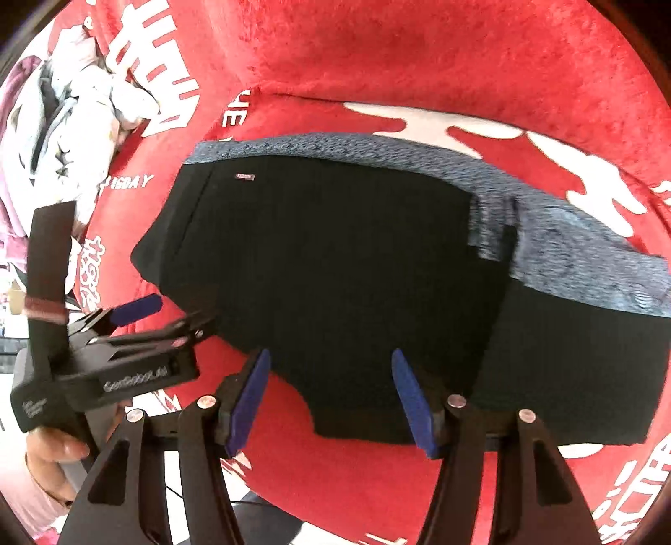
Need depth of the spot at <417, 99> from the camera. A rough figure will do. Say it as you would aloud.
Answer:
One hundred ninety-two millimetres
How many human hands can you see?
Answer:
One hand
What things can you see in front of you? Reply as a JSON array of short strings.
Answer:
["black garment with a grey band", "red fabric with white print", "black grippers with blue-padded fingers", "human hand", "pile of light-coloured cloth"]
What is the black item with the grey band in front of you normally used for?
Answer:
Wearing as clothing
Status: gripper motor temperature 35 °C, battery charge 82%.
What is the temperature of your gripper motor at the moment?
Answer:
My gripper motor is at 35 °C.
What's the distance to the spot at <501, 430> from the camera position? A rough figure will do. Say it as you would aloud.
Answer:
Fifty-nine millimetres
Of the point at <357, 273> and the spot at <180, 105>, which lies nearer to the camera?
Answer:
The point at <357, 273>
